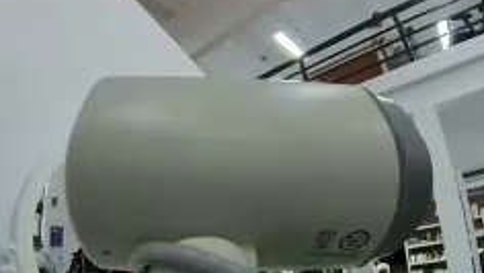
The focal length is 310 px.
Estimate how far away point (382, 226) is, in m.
0.110
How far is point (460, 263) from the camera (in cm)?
219.3
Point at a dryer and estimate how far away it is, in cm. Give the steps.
Position in the image: (243, 171)
Endpoints: (247, 247), (249, 82)
Size in pixels = √((249 − 247)² + (247 − 82)²) = 165 px
Real size ≈ 6.0 cm
Distance = focal length × real size ÷ size in pixels = 310 × 6.0 ÷ 165 = 11.3 cm
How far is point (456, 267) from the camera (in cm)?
220.9
